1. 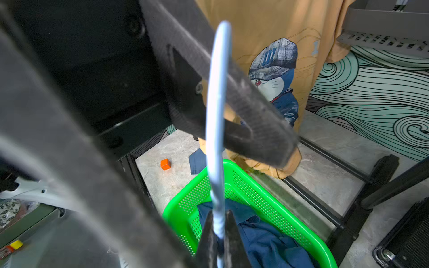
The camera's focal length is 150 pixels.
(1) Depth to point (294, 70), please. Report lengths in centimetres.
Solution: 37.7 cm.
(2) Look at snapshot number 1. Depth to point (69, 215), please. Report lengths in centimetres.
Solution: 59.4 cm.
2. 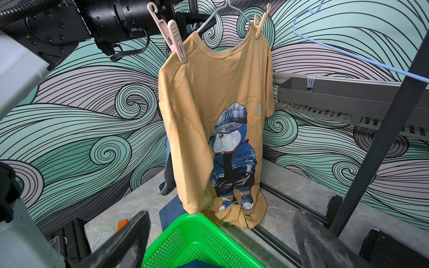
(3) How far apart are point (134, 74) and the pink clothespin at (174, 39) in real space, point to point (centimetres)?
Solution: 47.2 cm.
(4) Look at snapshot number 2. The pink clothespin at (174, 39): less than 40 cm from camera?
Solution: Yep.
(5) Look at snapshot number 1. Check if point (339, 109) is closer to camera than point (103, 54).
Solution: Nope.
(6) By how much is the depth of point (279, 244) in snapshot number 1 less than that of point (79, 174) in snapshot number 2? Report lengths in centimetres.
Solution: 22.5 cm.
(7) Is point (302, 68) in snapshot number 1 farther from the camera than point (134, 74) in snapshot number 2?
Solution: Nope.
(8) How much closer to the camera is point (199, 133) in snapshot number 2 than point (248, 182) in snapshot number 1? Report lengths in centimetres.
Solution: 12.9 cm.
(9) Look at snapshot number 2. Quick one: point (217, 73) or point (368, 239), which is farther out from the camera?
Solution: Point (368, 239).
